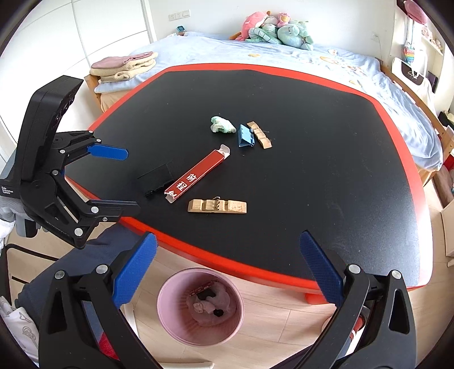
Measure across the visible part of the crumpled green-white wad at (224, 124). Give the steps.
Real span: about 3.0 cm
Opposite edges: (211, 124), (233, 125)
Span in pixels = sqrt((233 - 211)^2 + (125 - 124)^2) = 22 px
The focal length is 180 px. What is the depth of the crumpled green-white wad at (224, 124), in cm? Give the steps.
Depth = focal length * real span / span in pixels = 180 * 3.0 / 22 = 24.5 cm
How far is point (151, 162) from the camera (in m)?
0.226
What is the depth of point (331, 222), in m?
0.156
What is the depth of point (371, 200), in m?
0.162
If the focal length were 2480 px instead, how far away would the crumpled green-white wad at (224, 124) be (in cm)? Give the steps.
Depth = focal length * real span / span in pixels = 2480 * 3.0 / 22 = 338.2 cm
